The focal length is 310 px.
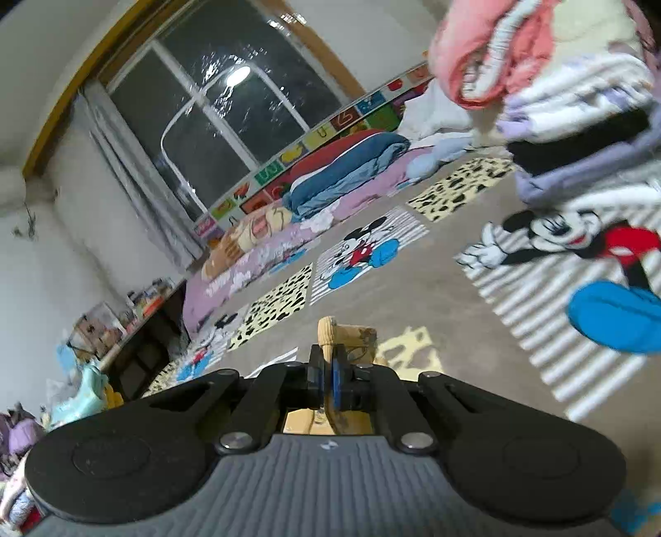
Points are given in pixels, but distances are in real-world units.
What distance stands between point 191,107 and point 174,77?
0.873 ft

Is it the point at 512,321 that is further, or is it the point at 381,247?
the point at 381,247

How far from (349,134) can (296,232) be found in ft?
2.049

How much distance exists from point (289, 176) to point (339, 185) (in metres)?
0.518

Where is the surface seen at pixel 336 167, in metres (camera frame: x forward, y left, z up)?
(1.207, -0.038, 0.463)

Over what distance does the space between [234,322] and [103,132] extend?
5.331 feet

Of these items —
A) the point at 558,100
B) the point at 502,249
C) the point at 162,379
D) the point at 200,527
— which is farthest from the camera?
the point at 162,379

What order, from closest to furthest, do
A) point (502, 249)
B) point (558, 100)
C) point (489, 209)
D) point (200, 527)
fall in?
point (200, 527) < point (558, 100) < point (502, 249) < point (489, 209)

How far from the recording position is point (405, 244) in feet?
1.955

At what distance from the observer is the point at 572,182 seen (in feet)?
0.935

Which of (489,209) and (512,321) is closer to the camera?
(512,321)

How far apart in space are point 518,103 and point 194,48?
1933mm

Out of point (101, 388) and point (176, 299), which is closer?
point (101, 388)

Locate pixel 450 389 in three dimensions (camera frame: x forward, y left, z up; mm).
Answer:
(79, -35, -31)

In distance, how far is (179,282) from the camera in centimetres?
185.1

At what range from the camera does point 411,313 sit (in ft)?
1.333

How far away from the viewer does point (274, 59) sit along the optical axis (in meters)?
1.405

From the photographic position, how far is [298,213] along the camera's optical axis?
1.253 metres

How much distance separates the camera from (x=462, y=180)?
0.691 metres

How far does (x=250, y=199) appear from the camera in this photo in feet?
5.486

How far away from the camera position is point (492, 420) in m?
0.061

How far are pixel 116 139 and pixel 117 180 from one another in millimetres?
266

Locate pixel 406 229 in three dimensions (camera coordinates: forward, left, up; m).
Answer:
(0.654, -0.173, 0.110)
